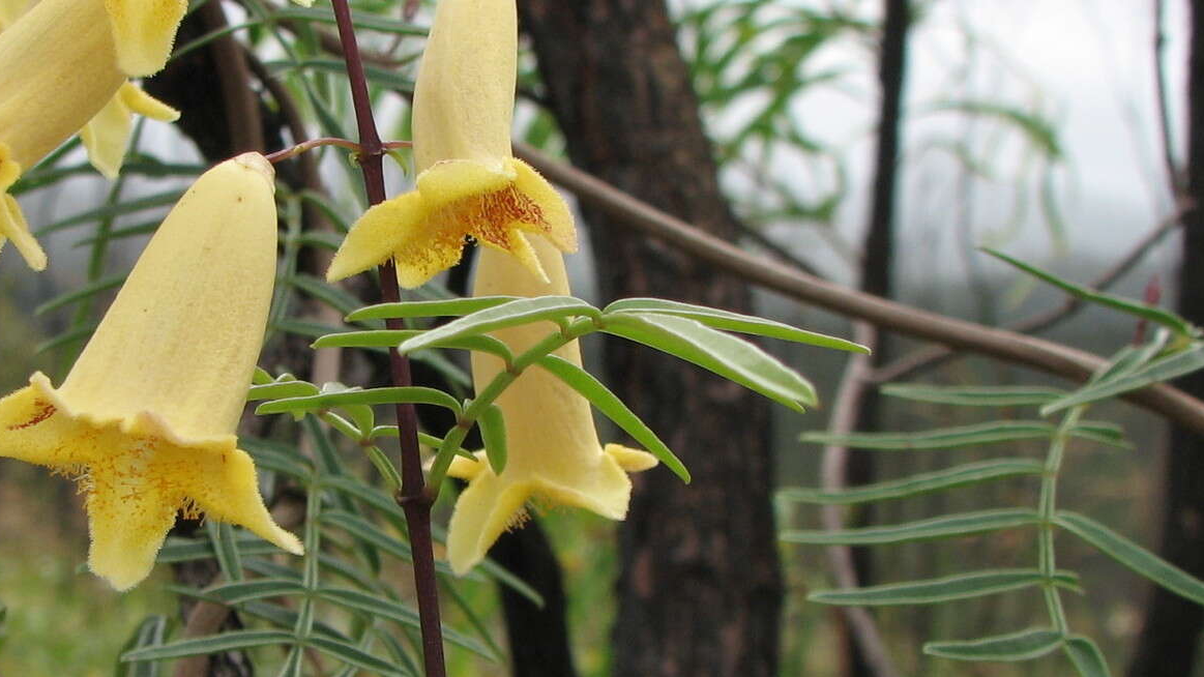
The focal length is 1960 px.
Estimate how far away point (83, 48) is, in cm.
10.9
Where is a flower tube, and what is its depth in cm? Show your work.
Pixel: (158, 383)
Edges: (90, 565), (260, 158)
Size in the image = sqrt((260 - 90)^2 + (565 - 158)^2) = 441 px
Physical size: about 2.4 cm
Depth = focal length * physical size / size in the image = 1960 * 2.4 / 441 = 10.7 cm
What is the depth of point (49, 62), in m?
0.109
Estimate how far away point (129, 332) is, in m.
0.105
